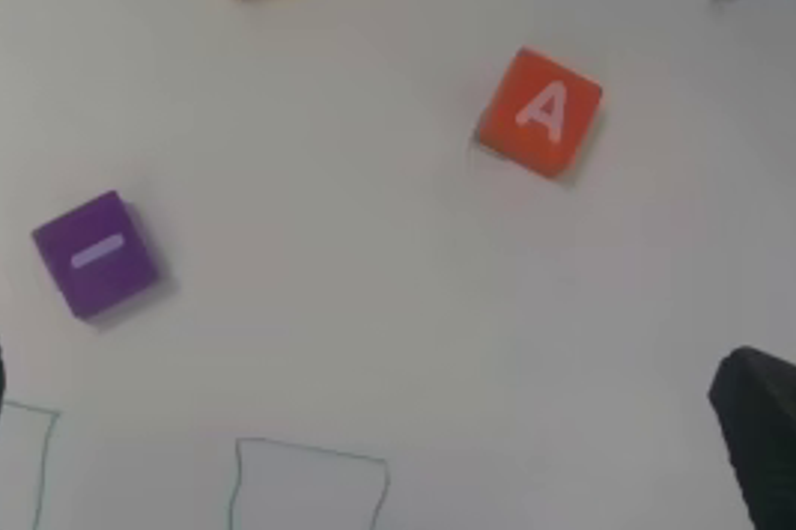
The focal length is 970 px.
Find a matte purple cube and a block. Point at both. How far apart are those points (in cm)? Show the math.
Matte purple cube: pixel (93, 251), depth ~ 29.7 cm
Block: pixel (544, 105), depth ~ 30.5 cm
Gap in the image plane ~ 14.8 cm
Depth gap = 30.5 - 29.7 = 0.8 cm
Straight-line distance = sqrt(gap in the image plane**2 + depth gap**2) = sqrt(14.8**2 + 0.8**2) = 14.8 cm
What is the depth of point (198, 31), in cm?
31.4
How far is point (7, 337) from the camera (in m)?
0.31
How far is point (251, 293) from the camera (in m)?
0.32
